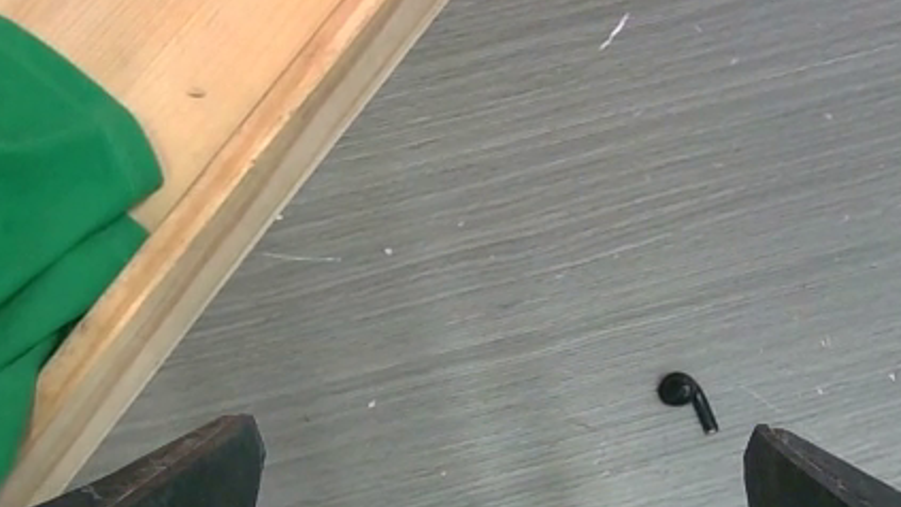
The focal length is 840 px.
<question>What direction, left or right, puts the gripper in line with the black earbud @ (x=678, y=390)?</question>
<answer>Right, that's it.</answer>
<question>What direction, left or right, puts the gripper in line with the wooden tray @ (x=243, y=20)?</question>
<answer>Left, that's it.</answer>
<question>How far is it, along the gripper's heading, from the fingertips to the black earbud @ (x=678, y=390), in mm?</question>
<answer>The black earbud @ (x=678, y=390) is 139 mm ahead.</answer>
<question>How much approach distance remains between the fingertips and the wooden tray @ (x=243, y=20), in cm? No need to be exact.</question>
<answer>The wooden tray @ (x=243, y=20) is 31 cm ahead.</answer>
